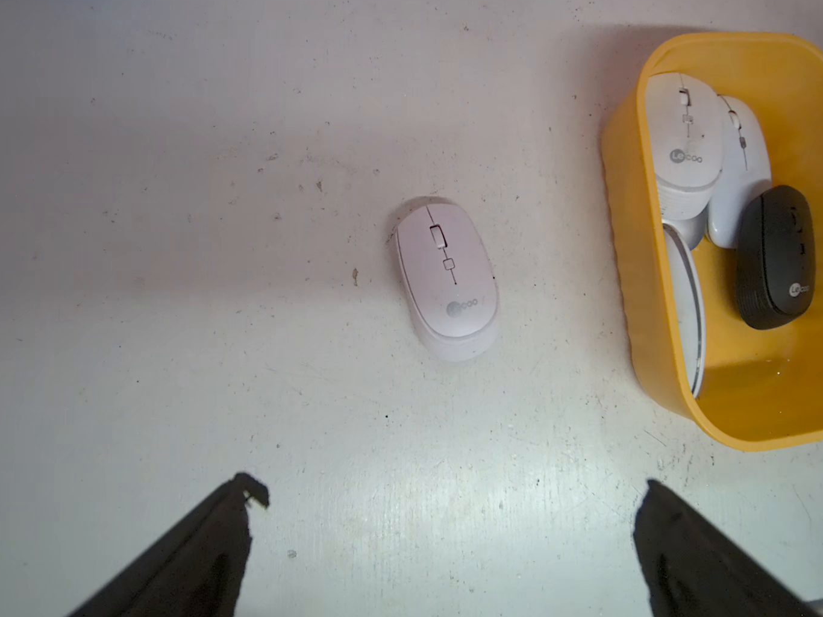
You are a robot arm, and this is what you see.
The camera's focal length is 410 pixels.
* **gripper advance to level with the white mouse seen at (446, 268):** 16.9cm
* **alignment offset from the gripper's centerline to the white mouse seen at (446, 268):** 0.4cm to the right and 2.2cm down
